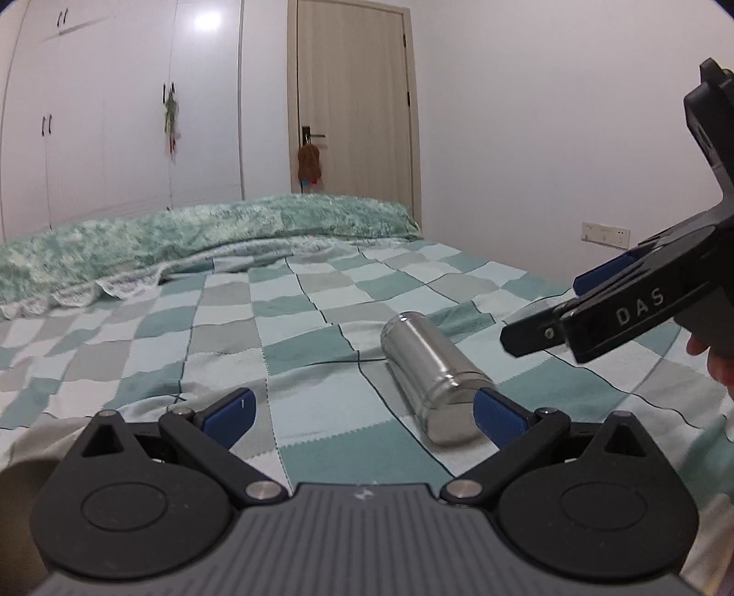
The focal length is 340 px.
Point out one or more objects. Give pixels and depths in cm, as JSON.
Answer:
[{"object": "checked bedspread", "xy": [298, 330], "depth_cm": 45.0}, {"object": "steel cup", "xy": [431, 367], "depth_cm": 25.5}]

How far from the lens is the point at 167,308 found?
1.774ft

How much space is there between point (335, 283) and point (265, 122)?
161.6 centimetres

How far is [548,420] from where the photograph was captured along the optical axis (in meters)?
0.087

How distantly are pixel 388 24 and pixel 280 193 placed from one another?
1.487m

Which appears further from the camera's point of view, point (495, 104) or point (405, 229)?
point (495, 104)

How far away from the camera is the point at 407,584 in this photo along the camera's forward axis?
0.039 metres

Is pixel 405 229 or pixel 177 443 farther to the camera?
pixel 405 229

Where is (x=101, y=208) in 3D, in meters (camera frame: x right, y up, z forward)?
(-1.533, 0.562, 1.474)

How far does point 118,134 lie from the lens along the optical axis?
4.556ft

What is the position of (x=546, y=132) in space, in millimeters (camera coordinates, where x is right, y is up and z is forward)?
(850, 832, 1338)

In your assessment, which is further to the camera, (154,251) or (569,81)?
(569,81)

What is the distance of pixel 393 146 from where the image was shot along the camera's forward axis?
2.154 meters

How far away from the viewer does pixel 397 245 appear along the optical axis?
3.021 feet

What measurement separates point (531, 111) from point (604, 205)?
0.610 meters

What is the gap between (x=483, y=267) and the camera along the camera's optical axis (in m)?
0.655

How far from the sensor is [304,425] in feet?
0.875

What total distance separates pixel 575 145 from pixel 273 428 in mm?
1616
